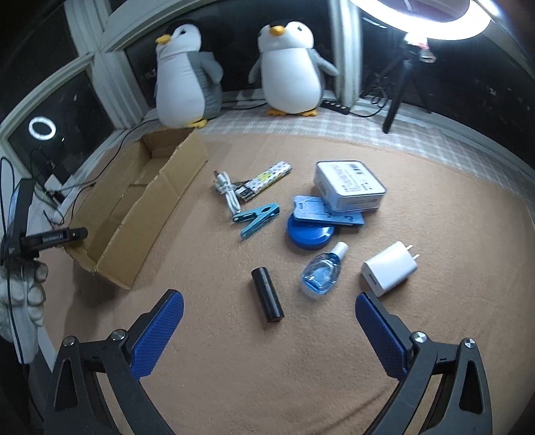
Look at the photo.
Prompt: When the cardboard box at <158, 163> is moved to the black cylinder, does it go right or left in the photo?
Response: Right

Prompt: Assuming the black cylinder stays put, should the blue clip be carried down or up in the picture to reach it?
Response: Down

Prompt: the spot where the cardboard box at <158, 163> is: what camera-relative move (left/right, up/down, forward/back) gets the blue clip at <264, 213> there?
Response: Left: 0.212 m, up: 0.114 m, forward: 0.117 m

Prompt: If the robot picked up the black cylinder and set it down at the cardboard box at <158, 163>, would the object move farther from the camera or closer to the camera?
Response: Farther

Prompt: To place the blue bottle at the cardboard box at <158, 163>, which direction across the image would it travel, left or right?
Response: Left

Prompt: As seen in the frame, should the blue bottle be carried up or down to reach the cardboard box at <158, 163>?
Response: Up

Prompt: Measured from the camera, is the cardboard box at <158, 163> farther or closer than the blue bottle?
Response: Farther

